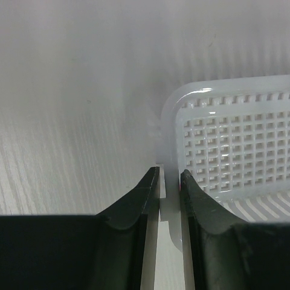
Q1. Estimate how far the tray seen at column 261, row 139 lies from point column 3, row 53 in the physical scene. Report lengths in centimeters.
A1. about 18.4 centimeters

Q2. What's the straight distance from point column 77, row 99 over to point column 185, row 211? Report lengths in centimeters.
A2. about 10.9 centimeters

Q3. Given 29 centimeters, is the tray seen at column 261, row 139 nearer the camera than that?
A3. yes

